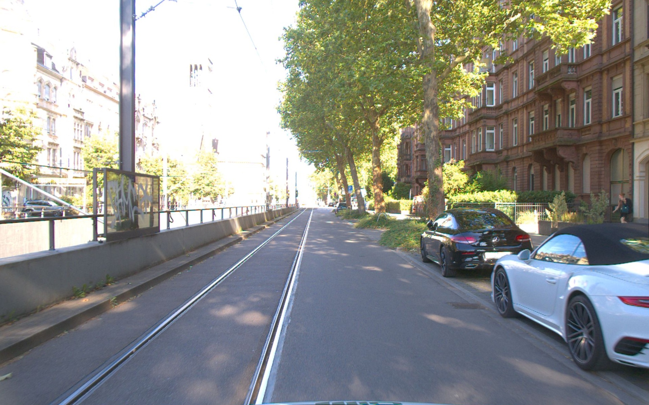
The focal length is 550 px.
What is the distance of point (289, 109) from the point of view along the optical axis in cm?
4867

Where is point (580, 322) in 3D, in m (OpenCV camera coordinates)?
(2.50, 1.18, 5.46)

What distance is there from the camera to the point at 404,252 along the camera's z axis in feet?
55.6

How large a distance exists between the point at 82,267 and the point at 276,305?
2.93 metres

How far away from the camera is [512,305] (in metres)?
7.43

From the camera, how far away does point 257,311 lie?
769cm

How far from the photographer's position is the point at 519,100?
142ft

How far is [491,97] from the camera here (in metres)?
50.2

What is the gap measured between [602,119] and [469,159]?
21347mm

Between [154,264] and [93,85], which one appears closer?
[154,264]

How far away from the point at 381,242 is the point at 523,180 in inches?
993

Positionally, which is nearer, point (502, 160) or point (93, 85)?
point (502, 160)

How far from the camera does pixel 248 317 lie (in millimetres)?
7219

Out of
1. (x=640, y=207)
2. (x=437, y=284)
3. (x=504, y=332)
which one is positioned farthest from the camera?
(x=640, y=207)

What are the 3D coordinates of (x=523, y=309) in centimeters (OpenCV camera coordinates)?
(255, 139, 718)

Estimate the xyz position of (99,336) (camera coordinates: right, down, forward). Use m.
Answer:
(-2.63, 1.50, 6.23)

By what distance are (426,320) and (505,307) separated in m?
1.26

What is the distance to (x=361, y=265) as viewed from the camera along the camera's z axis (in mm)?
13578

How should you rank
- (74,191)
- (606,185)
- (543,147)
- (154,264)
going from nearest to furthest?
(154,264)
(606,185)
(543,147)
(74,191)

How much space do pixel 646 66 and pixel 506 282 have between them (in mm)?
24219

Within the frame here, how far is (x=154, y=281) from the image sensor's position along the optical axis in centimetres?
986

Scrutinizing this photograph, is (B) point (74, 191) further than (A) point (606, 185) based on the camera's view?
Yes

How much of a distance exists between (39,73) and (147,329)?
63.0m
